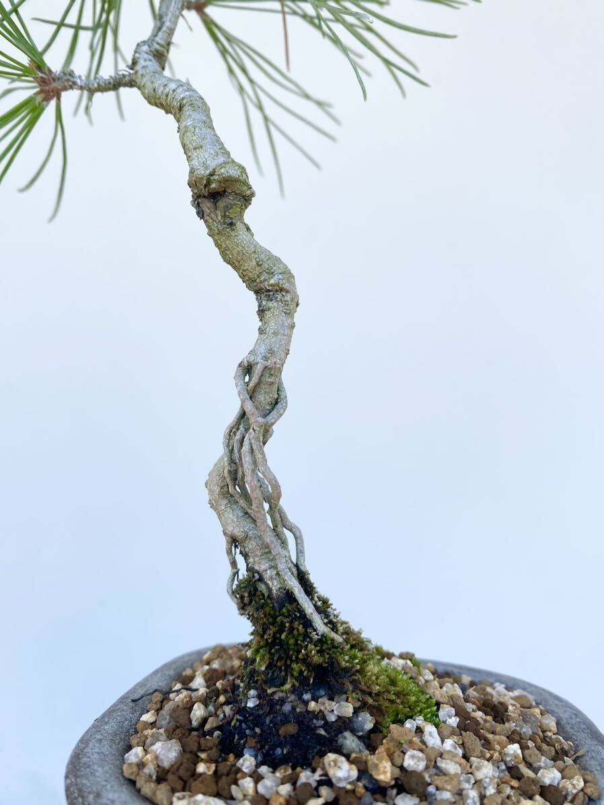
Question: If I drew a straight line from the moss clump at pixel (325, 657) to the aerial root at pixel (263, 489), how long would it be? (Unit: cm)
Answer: 3.7

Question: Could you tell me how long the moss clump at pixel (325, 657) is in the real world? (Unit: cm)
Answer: 4.6

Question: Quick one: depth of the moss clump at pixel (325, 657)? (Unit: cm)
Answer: 23.1

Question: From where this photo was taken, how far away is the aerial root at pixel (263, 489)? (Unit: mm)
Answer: 241

